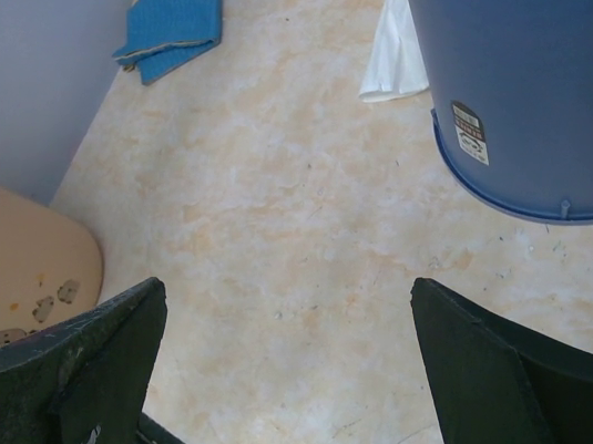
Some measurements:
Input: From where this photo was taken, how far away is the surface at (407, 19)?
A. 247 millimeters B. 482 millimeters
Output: B
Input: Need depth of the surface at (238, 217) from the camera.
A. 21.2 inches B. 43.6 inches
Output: A
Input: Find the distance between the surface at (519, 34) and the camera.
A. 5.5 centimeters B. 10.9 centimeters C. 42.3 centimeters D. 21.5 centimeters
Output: D
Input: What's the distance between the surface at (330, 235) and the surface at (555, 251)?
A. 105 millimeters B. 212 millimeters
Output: B
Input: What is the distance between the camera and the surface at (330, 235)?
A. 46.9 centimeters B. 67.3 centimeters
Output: A
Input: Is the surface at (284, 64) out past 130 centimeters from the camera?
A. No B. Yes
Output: A
